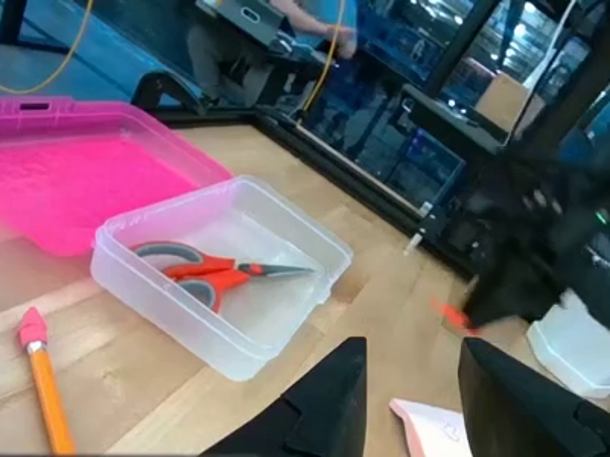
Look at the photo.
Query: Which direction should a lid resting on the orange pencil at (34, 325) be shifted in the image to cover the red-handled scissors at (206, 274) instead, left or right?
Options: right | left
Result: right
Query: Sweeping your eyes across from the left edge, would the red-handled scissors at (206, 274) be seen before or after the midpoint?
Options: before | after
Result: before
